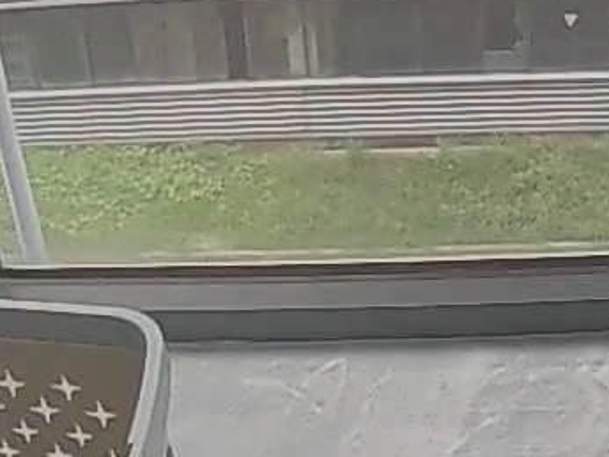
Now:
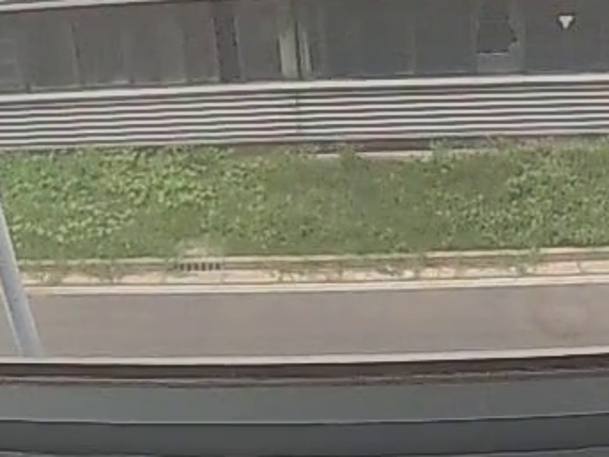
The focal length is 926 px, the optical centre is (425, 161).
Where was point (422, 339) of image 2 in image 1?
[467, 242]
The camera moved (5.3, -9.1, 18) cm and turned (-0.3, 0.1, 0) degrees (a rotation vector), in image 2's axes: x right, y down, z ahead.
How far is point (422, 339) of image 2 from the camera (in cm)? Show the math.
In image 1: (467, 242)
Lens distortion: small
Without the rotation = (467, 242) rotated by (0.3, -0.1, 0) degrees = (465, 237)
Shift in y = 237 - 339 = -102 px
Pixels from centre = 237 - 161 = 76 px
Depth = (focal length * move down - pixels from centre * move ahead) / shift = (926 * (-9.1) - 76 * 18) / (-102) = (-8426.6 - 1368) / (-102) = -9794.6 / (-102) = 96.0 cm
